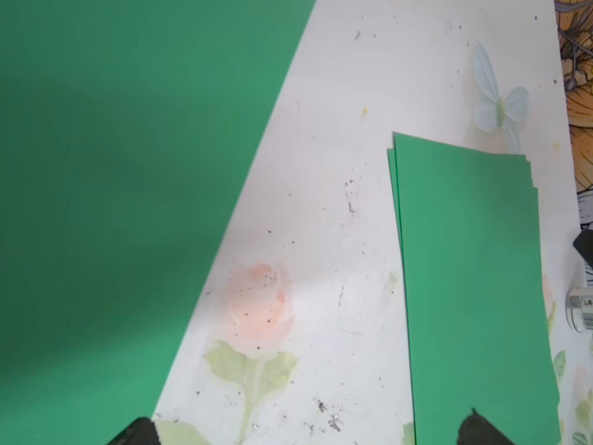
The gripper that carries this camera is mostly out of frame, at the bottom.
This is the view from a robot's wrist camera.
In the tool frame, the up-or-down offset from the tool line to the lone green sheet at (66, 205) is 5 centimetres up.
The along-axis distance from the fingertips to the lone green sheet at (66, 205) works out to 7 centimetres.
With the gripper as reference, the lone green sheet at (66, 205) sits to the left.
